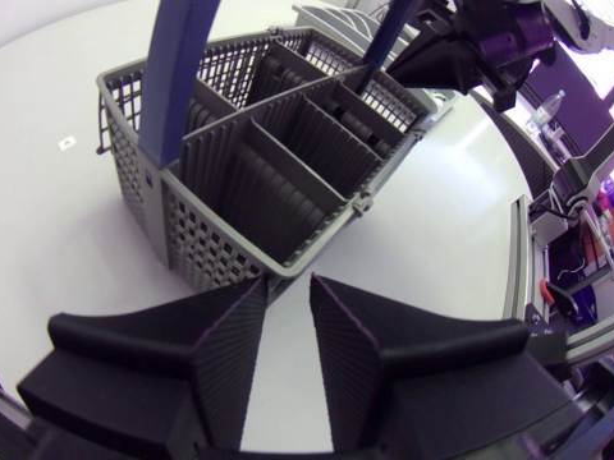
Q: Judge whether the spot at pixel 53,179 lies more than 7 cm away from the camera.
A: yes
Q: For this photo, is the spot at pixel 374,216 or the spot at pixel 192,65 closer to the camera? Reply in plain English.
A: The spot at pixel 192,65, it seems.
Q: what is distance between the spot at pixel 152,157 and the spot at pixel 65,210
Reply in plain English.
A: About 14.8 cm.
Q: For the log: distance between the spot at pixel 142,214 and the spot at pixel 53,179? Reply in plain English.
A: Around 12.0 cm, point to point.
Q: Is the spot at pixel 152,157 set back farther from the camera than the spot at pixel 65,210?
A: no
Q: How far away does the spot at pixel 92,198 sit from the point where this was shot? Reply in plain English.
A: It's 19.4 cm away.
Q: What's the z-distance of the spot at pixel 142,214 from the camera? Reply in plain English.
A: That's 17.3 cm.
